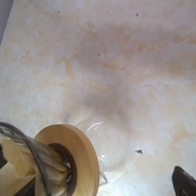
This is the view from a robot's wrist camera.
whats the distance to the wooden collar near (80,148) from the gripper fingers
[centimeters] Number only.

4.9

